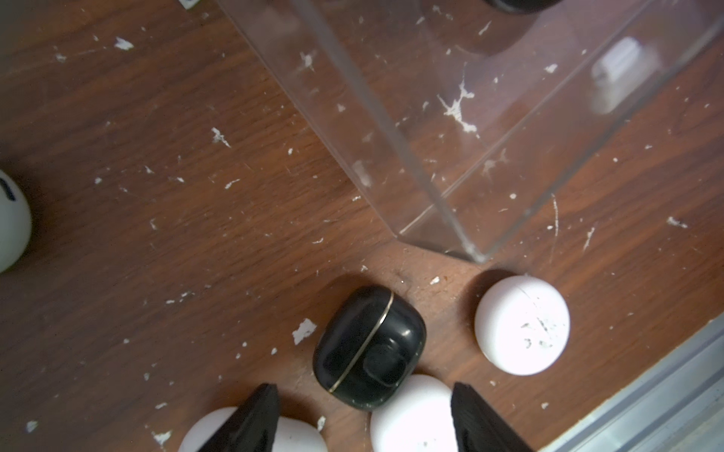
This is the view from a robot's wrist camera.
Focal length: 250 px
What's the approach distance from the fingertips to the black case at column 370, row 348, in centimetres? It's 2.0 centimetres.
